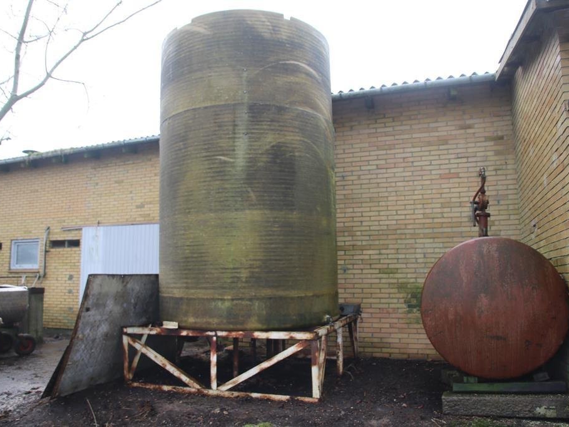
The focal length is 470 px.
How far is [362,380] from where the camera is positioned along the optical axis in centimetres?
570

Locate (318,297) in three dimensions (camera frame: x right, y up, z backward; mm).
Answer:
(385, -933, -5278)

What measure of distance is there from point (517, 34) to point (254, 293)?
149 inches

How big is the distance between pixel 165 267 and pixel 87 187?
548 centimetres

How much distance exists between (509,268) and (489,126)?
10.4 ft

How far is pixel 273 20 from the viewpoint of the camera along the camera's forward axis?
210 inches

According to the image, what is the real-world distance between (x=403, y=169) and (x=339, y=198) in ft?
3.46

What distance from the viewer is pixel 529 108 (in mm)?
5588

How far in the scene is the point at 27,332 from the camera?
28.7 feet

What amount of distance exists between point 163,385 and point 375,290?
10.8ft

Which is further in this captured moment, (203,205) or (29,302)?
(29,302)

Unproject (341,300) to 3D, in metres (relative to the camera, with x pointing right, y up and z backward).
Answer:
(0.86, -1.31, -7.15)

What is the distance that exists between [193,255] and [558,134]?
3821 mm

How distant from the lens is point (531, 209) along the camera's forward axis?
5.80m

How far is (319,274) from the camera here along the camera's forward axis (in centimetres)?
530

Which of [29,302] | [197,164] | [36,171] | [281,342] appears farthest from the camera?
[36,171]

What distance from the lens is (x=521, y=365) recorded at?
4.30m

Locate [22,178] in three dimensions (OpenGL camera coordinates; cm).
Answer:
(-608, 82, -1094)

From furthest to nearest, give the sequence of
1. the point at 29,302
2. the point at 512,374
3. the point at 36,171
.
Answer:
the point at 36,171
the point at 29,302
the point at 512,374

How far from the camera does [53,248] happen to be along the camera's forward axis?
10.4m

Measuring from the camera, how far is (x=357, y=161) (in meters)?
7.33

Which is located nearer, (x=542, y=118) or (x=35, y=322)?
(x=542, y=118)

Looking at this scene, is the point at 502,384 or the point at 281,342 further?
the point at 281,342
